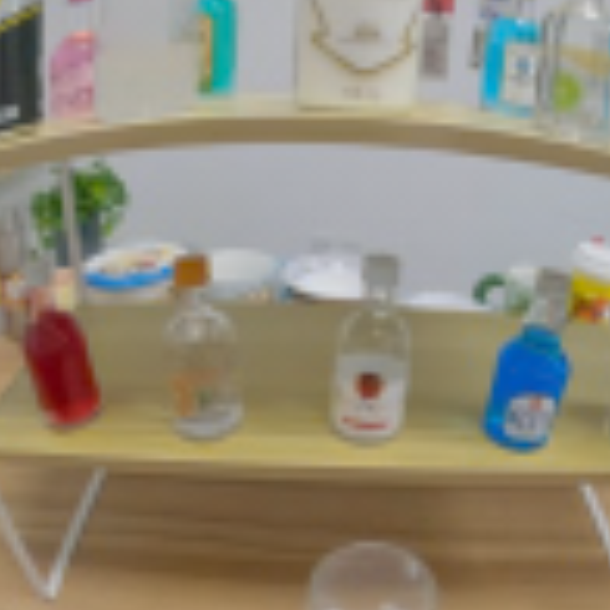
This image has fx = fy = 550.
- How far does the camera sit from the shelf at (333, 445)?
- ~28cm
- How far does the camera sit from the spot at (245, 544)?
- ~41cm
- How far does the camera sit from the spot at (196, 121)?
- ~20cm
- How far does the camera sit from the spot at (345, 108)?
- ~21cm
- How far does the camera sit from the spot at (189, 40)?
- ~22cm
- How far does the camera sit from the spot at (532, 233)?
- ~202cm
